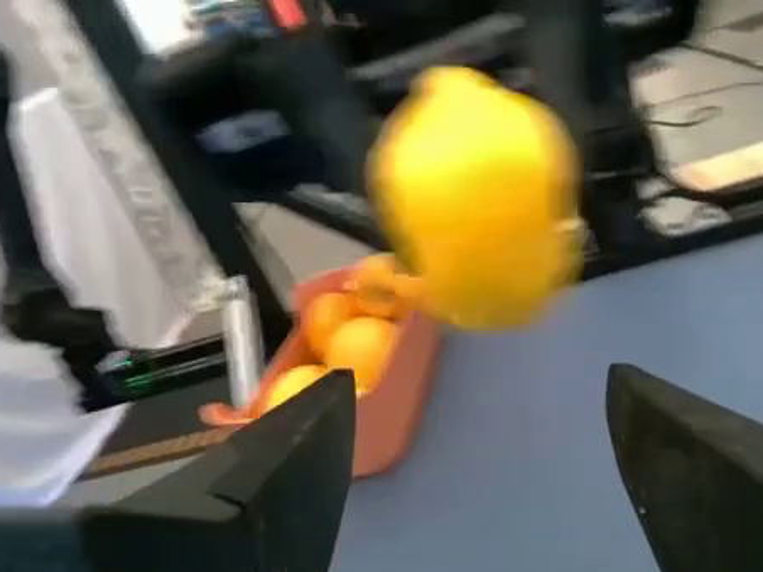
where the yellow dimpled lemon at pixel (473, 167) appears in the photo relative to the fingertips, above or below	Above.
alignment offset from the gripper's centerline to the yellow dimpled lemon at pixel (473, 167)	Right by 1 mm; up by 41 mm.
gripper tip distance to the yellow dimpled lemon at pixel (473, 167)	50 mm.
